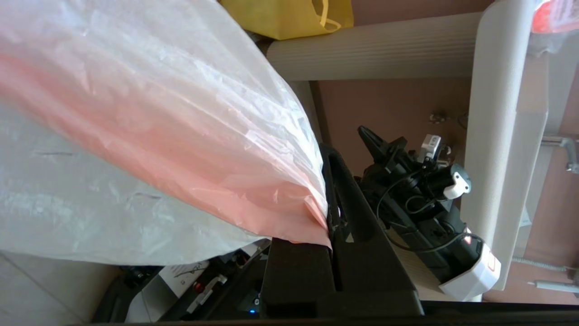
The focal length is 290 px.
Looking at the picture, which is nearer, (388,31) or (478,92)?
(478,92)

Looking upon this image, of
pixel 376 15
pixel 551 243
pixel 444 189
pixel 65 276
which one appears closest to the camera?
pixel 444 189

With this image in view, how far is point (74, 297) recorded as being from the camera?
0.708 meters

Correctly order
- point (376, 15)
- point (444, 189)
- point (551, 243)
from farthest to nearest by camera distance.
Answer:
point (551, 243) > point (376, 15) > point (444, 189)

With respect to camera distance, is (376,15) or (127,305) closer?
(127,305)

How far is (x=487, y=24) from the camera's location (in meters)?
0.517

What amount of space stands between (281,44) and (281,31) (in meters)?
0.050

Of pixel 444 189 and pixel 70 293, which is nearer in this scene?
pixel 444 189

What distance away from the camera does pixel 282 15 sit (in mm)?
860

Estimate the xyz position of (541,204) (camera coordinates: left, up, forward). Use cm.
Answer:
(-102.8, -14.9, 117.6)

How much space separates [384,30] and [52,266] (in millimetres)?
991

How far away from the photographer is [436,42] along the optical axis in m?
0.704

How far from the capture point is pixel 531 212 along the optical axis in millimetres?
1204

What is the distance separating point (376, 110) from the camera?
1237 millimetres

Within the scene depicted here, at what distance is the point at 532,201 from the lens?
3.906 ft

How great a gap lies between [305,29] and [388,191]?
55.4cm

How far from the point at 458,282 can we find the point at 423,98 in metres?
0.705

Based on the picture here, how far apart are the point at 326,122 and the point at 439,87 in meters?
0.539

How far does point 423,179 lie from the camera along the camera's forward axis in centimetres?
54.8

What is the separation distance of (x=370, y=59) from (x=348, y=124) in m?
0.585

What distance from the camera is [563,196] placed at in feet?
3.706

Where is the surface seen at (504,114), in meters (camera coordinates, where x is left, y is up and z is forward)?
(-0.438, 0.108, 0.588)

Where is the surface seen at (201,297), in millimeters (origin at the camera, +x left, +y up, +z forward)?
(196, -291, 660)
